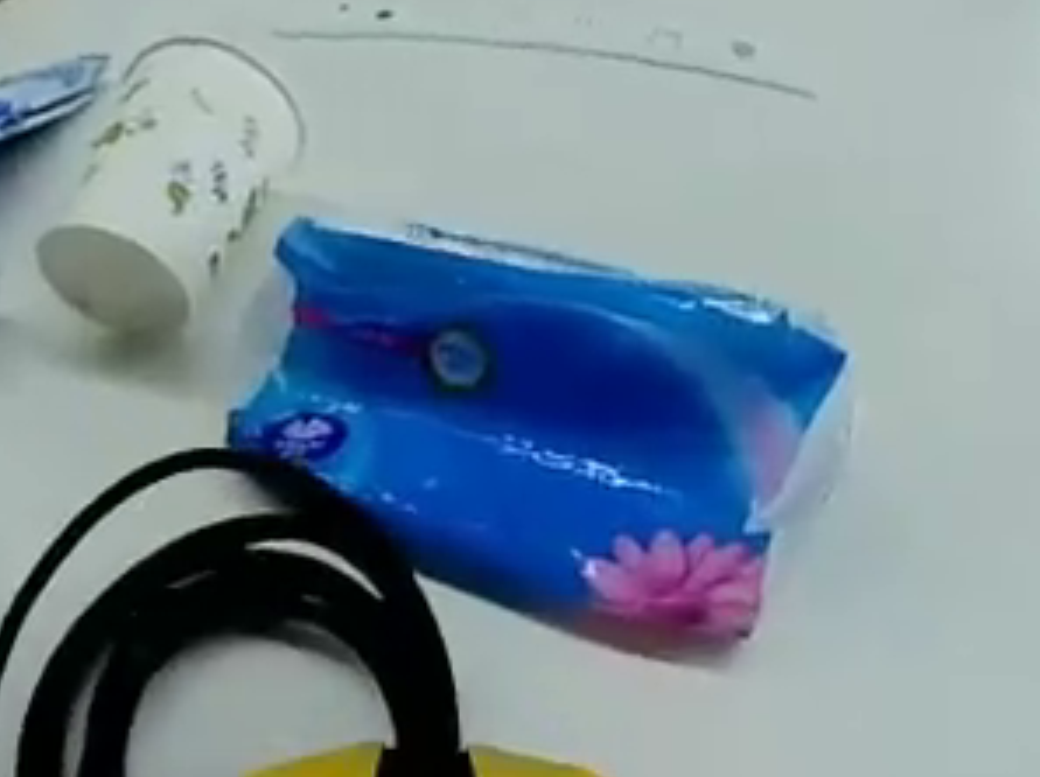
[request] In the camera image, which way does the gripper travel when it goes straight from the blue pouch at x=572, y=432 over to the paper cup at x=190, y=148: left or right?
[reply] left
[request] Which direction, right or left, must x grow across the image so that the paper cup gets a larger x than the blue pouch?
[reply] left
